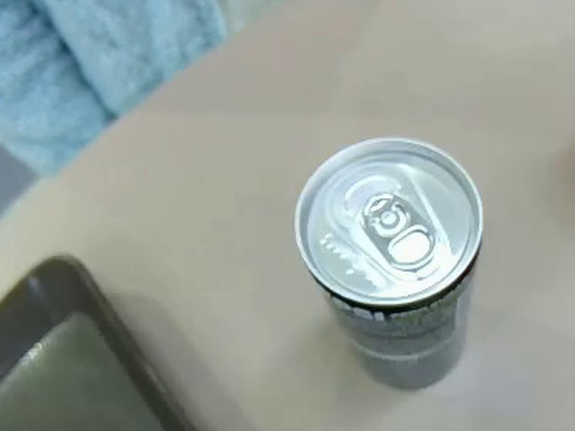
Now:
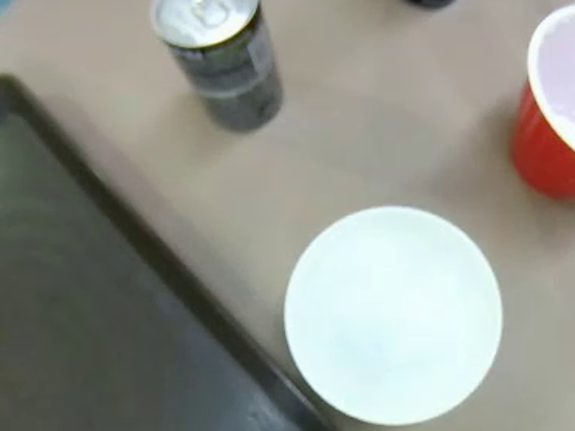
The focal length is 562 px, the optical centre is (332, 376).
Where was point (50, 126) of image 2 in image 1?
[127, 350]
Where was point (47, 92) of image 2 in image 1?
[126, 287]
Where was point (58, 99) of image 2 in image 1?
[141, 301]
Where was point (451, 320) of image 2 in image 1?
out of view
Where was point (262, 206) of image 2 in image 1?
out of view
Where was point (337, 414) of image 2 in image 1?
out of view
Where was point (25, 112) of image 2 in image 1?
[95, 315]
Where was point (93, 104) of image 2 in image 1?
[190, 317]
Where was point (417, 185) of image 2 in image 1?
out of view
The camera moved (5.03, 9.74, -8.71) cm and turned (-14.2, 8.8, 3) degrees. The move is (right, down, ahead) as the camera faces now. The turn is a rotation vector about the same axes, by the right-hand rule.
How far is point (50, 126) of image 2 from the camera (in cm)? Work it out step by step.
Same point in image 1: (127, 350)
Lens distortion: too large to triangulate
Estimated depth ~ 30.6 cm
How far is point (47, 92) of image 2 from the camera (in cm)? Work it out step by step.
Same point in image 1: (126, 287)
Lens distortion: too large to triangulate
Estimated depth ~ 33.0 cm
